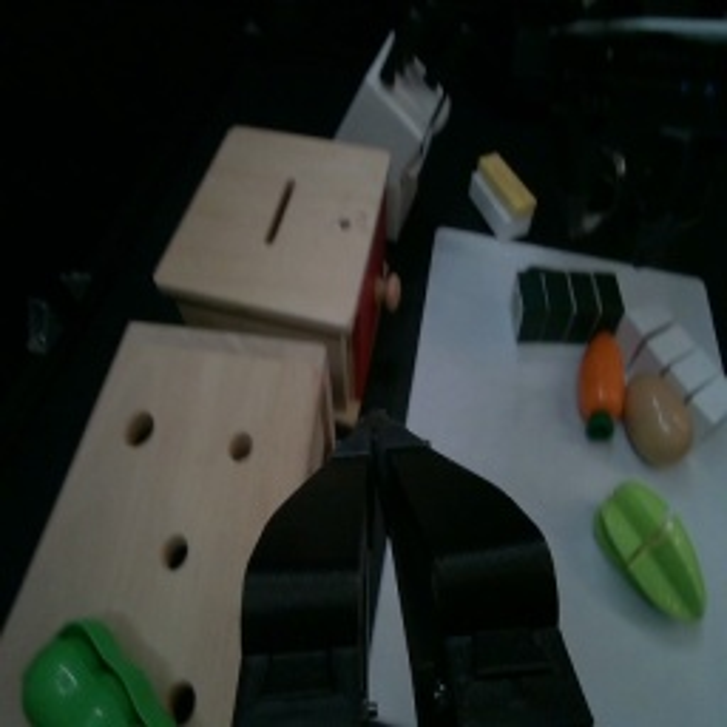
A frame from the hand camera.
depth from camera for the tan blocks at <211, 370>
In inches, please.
about 9.8 inches
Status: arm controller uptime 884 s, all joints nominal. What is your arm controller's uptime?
My arm controller's uptime is 884 s.
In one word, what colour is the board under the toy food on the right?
White
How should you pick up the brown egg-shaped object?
Grip it gently around its middle, since its smooth, rounded shape could slip or roll away.
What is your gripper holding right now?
My gripper isn't holding anything; its fingers look closed and empty.
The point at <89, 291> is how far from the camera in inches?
about 17.7 inches
